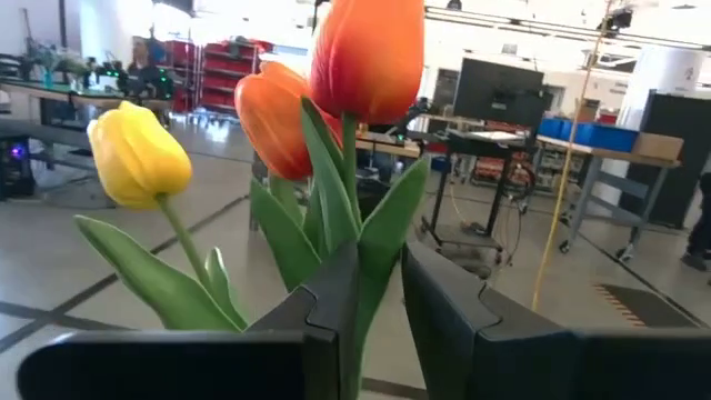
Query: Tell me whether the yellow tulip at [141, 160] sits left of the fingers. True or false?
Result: true
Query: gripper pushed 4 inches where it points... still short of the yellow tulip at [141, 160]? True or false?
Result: false
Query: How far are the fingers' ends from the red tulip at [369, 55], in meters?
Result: Close to 0.060 meters.
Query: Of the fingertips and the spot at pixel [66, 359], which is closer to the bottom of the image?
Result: The spot at pixel [66, 359] is closer to the bottom edge than the fingertips.
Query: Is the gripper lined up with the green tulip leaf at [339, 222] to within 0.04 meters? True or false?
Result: true
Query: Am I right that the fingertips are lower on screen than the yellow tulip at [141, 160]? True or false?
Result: True.
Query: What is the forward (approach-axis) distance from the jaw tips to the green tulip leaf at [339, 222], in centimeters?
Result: About 0.5 centimeters.
